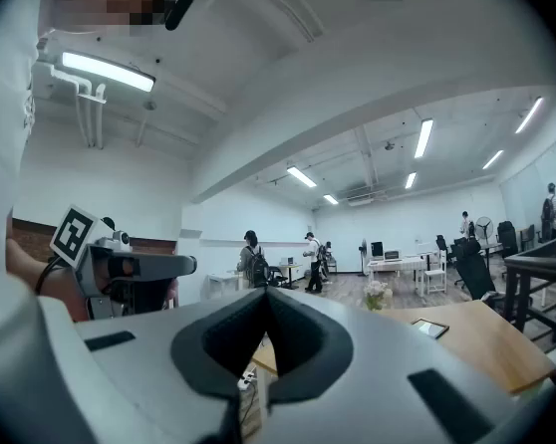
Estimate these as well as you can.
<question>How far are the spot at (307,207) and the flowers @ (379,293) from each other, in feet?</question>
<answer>Looks like 18.7 ft.</answer>
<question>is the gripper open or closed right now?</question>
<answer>it looks closed, with the tips of the two fingers meeting.</answer>
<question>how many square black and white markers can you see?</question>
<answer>there's one, over on the left.</answer>
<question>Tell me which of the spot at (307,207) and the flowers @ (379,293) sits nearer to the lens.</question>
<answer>Going with the flowers @ (379,293).</answer>
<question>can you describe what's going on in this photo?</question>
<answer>it's a wide view of a bright white room with long ceiling lights, desks, chairs and a few people standing around in the background. up close there's a grey gripper with black finger pads, and a wooden table with a phone-like device on it. on the left, another device with a square black and white marker is in view.</answer>
